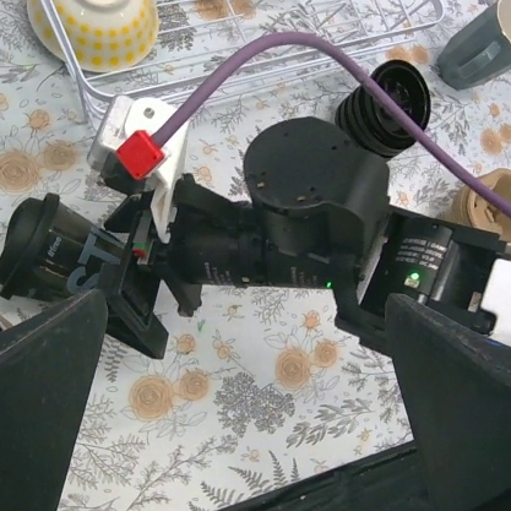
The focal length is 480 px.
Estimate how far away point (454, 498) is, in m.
0.10
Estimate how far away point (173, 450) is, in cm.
43.6
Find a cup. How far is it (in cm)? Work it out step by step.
Location: (506, 34)
Endpoints: (471, 21), (510, 68)
Apparent size = sqrt((510 - 471)^2 + (68 - 21)^2) = 61 px
Physical size ≈ 7.7 cm
Distance from the camera = focal length * physical size / apparent size = 480 * 7.7 / 61 = 60.6 cm
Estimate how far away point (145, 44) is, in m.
0.47
